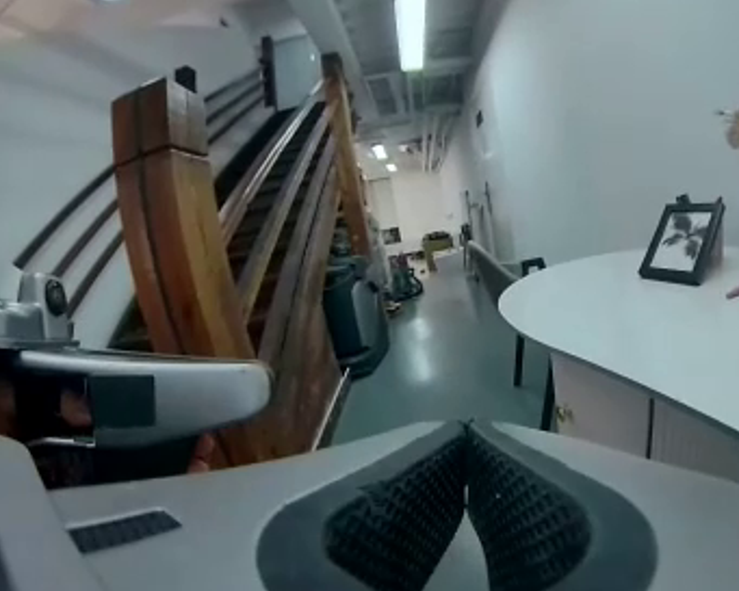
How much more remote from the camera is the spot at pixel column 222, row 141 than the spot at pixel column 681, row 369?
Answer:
Close to 3.357 metres.
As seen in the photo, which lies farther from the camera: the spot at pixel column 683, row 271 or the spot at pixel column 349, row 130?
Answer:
The spot at pixel column 349, row 130 is the farther one.
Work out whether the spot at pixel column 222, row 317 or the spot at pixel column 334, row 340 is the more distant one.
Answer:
My answer is the spot at pixel column 334, row 340.
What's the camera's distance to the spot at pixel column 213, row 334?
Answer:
The camera is 0.755 metres from the spot at pixel column 213, row 334.
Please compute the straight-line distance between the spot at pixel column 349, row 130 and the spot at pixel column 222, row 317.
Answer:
approx 2.389 metres
